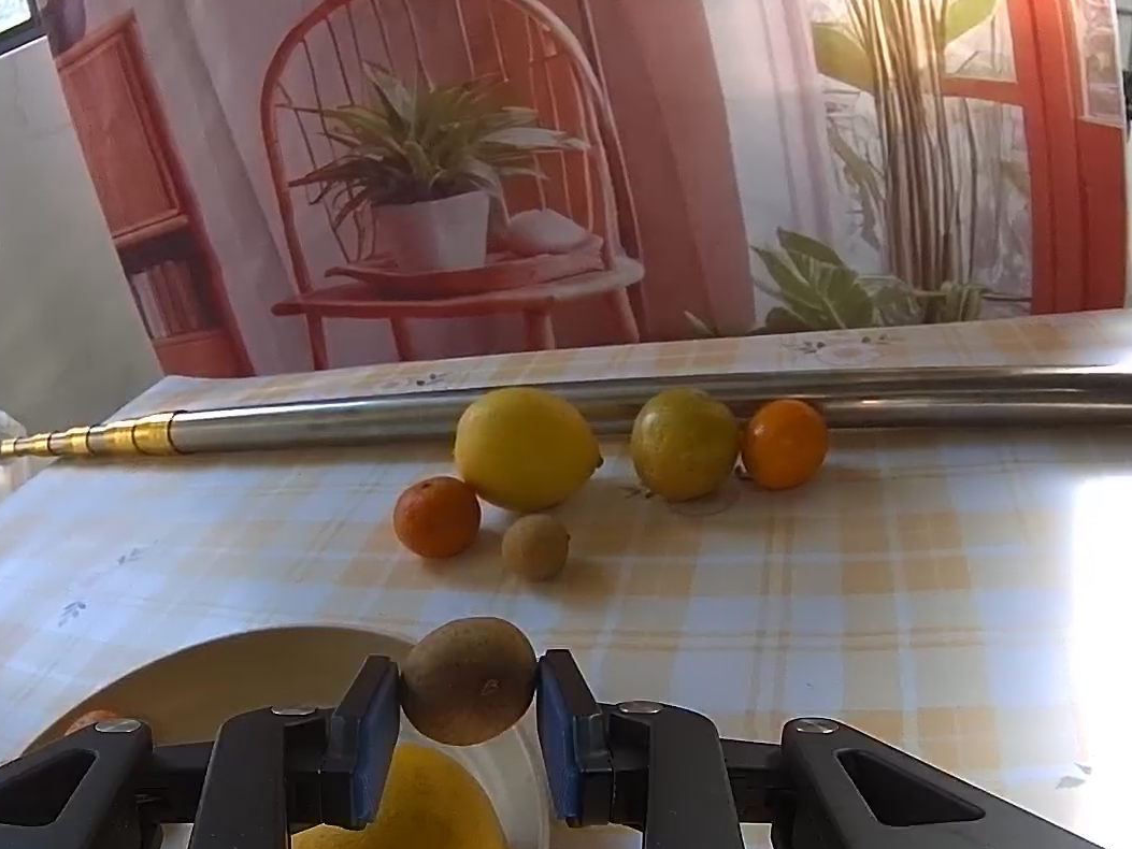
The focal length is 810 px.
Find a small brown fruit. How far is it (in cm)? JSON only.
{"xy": [535, 546], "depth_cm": 31.3}
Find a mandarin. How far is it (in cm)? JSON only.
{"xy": [436, 515], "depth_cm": 34.3}
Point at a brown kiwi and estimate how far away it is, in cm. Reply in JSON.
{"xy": [469, 680], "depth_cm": 14.0}
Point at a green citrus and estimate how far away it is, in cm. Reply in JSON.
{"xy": [684, 442], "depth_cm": 32.5}
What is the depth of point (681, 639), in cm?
27.4
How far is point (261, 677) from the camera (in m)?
0.28
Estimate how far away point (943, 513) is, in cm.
28.7
